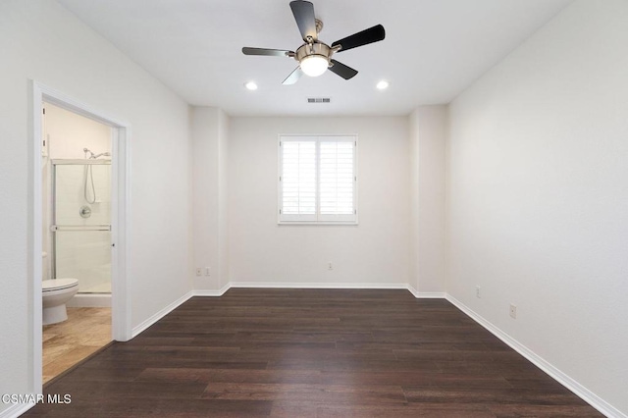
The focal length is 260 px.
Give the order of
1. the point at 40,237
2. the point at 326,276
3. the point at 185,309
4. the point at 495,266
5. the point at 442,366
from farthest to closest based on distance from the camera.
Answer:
the point at 326,276
the point at 185,309
the point at 495,266
the point at 442,366
the point at 40,237

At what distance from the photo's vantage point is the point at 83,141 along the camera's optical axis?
366cm

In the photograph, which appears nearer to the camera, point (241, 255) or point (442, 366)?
point (442, 366)

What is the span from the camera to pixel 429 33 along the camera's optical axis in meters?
2.20

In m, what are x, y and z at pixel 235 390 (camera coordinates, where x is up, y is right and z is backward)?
(-1.28, -0.56, -1.86)

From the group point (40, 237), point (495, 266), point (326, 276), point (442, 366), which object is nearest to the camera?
point (40, 237)

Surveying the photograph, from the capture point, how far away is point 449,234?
363cm

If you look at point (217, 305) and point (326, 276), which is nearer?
point (217, 305)

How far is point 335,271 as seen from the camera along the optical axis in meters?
4.19

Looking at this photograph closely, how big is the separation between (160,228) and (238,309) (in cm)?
136

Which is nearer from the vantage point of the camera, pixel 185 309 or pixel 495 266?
pixel 495 266

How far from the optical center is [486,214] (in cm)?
286

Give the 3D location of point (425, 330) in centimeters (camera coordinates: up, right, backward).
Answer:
(-127, 117, -278)

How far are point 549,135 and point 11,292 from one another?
151 inches

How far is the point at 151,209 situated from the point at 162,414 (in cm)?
199

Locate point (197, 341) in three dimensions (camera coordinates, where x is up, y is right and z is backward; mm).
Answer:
(-1270, -1111, -2523)

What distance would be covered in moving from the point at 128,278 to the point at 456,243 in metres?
3.77

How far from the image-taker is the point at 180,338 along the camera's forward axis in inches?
102

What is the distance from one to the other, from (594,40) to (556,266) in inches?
61.6

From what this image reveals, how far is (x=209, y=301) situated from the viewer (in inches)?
142

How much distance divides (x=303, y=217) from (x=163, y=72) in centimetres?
256

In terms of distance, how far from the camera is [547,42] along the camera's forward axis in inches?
81.9

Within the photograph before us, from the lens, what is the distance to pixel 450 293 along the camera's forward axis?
363 cm
